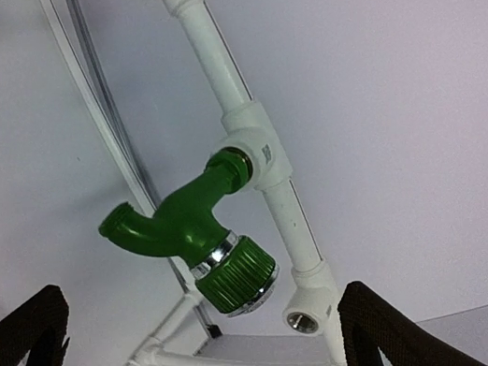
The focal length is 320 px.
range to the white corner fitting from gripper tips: 179 mm.
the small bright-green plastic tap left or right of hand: Left.
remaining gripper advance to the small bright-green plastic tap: 62 mm.
